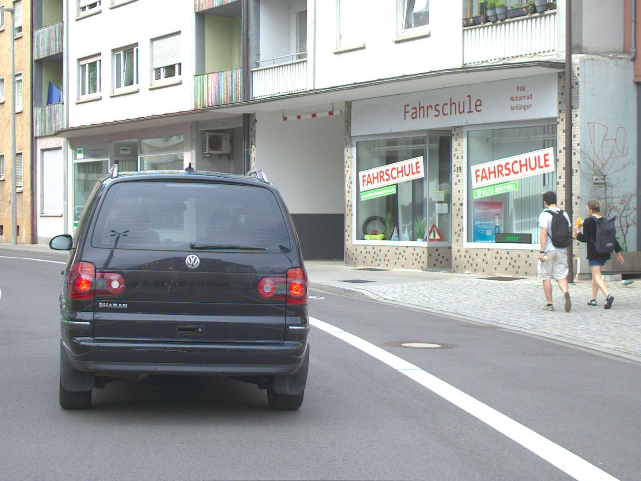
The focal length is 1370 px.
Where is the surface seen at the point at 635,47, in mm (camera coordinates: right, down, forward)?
(5814, -3541, 25384)

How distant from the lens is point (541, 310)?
1991cm

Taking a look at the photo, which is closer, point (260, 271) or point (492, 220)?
point (260, 271)

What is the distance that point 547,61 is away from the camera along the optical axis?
24467mm

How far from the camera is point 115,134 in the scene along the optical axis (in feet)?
146

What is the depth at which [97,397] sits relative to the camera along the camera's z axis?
29.9 feet

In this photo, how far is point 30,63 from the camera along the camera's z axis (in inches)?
2025

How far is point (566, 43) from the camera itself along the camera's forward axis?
2527 cm

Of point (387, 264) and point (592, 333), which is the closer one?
point (592, 333)

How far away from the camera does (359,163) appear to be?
103 feet

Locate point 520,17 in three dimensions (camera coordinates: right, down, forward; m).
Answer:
(3.83, -4.25, 26.41)

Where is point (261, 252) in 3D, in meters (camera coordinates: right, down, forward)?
(-0.38, 0.08, 8.89)

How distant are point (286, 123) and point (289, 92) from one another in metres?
3.75

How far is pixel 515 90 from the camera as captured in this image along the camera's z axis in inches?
1043

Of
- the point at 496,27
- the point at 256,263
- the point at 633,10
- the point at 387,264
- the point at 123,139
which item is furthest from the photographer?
the point at 123,139

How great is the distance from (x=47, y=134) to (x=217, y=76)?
14168mm

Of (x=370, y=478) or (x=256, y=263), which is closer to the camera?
(x=370, y=478)

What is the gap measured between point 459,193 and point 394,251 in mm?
2034

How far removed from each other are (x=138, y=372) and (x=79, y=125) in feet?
125

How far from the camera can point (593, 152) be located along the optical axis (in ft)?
80.8

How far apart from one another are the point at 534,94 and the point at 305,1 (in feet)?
37.2

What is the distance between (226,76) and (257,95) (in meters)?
4.49

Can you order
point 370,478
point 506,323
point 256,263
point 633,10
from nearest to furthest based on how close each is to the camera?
point 370,478, point 256,263, point 506,323, point 633,10
